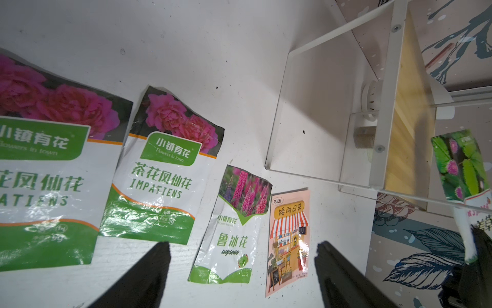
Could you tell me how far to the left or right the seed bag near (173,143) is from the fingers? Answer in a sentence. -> The arm's lateral step to align the jaws with the seed bag near (173,143) is 79 mm left.
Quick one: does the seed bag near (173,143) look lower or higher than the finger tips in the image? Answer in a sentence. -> The seed bag near (173,143) is higher in the image.
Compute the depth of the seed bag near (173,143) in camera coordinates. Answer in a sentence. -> The distance from the camera to the seed bag near (173,143) is 196 mm.
